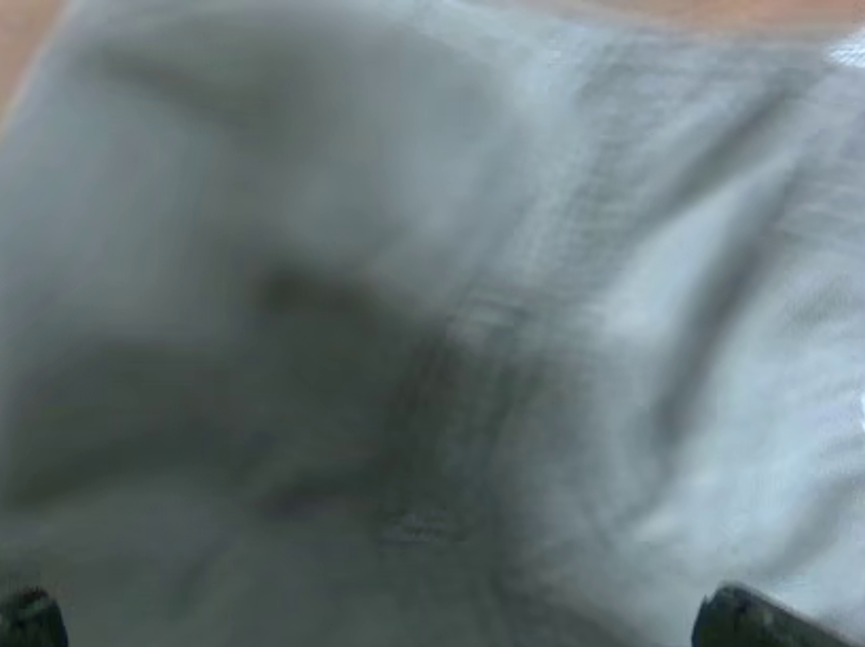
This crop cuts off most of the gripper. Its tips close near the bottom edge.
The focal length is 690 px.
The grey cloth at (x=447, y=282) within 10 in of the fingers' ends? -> Yes.
